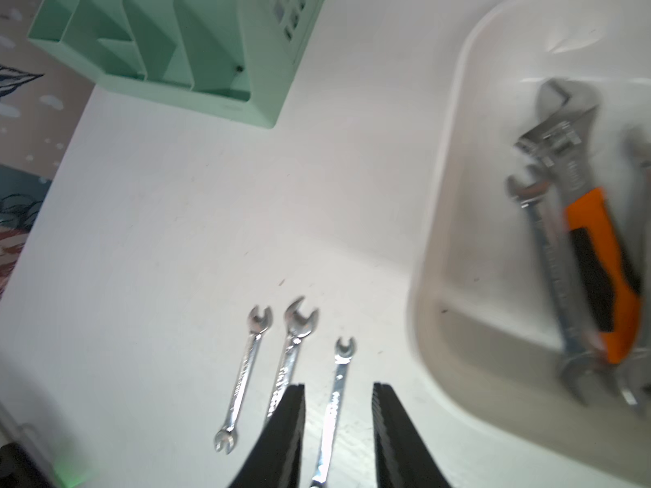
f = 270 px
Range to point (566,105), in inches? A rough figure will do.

I'd say 8 in.

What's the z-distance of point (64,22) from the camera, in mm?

About 341 mm.

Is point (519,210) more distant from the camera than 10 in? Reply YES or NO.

NO

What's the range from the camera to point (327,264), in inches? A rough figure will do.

Looks like 10 in.

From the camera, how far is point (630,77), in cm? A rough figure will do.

It's about 18 cm away.

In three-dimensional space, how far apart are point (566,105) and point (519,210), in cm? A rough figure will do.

~8 cm

